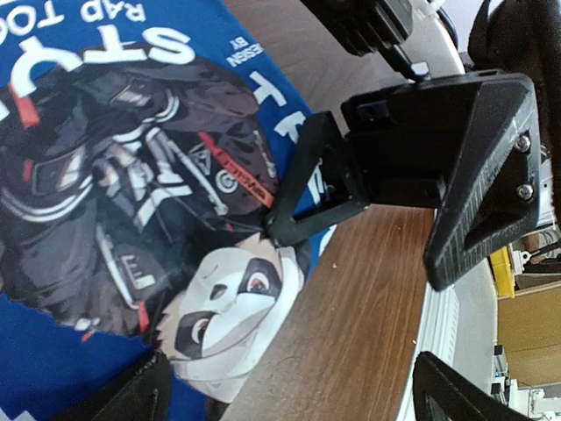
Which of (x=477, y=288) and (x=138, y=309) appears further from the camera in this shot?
(x=477, y=288)

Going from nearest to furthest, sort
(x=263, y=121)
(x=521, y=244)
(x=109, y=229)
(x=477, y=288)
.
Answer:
(x=109, y=229) < (x=263, y=121) < (x=477, y=288) < (x=521, y=244)

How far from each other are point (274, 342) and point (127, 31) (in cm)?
18.3

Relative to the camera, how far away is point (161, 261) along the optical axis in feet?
0.318

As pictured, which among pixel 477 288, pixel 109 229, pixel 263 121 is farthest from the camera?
pixel 477 288

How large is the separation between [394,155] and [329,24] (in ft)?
0.265

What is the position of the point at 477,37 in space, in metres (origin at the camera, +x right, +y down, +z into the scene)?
(0.122, -0.117, 0.138)

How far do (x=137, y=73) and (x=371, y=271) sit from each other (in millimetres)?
223

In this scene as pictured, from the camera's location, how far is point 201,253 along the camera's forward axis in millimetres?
109

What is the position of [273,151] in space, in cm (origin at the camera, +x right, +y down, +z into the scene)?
(-0.8, -3.7, 15.6)

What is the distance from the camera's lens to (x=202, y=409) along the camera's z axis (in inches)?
3.77

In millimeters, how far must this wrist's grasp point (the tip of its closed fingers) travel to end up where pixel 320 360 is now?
93

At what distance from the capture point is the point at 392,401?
0.223 m

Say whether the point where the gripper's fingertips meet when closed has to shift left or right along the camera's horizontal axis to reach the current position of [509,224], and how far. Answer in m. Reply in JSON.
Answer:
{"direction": "right", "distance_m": 0.089}

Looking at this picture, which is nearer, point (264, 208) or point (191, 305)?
point (191, 305)

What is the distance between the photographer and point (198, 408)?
0.095 m

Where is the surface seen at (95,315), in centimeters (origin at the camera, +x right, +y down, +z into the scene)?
(-6.1, 3.0, 7.7)

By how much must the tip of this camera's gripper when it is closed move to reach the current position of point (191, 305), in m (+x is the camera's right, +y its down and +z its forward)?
(-0.037, -0.021, 0.009)

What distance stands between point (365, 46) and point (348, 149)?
6.7 cm

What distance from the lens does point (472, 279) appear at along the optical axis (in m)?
0.521

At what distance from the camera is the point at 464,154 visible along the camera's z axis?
0.275 ft

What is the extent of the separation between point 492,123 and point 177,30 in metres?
0.159

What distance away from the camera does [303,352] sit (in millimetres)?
168

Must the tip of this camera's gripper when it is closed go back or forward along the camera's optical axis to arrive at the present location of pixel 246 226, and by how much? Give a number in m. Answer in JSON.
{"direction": "forward", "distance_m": 0.036}

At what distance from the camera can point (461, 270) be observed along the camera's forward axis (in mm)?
87

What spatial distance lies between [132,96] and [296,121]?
0.342ft

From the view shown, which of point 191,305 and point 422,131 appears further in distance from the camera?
point 422,131
